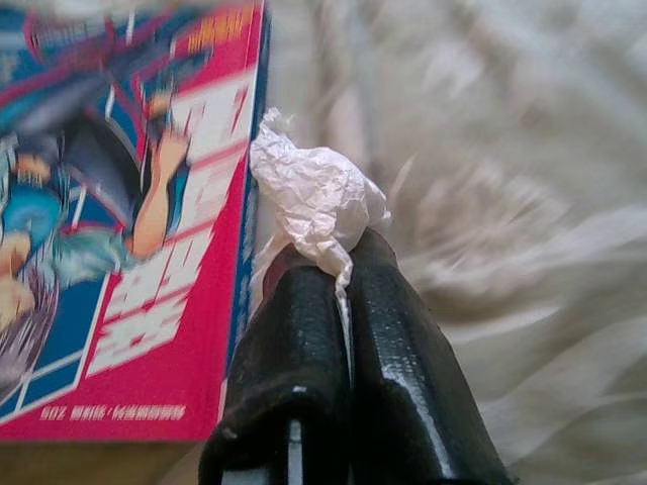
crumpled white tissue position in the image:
<315, 199>
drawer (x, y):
no drawer visible
